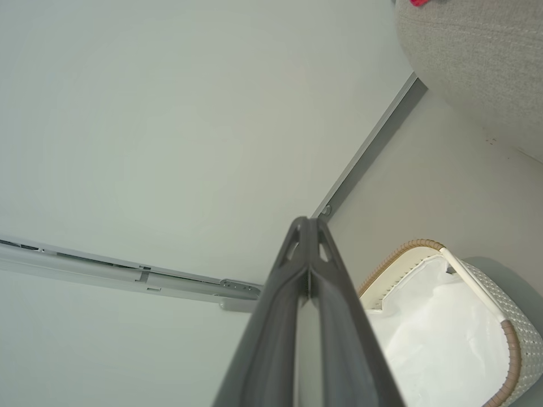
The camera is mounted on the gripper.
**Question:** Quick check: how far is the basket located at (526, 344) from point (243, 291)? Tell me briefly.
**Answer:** 86.7 cm

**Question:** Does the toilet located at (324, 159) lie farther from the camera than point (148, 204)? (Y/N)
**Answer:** I can't see the toilet here.

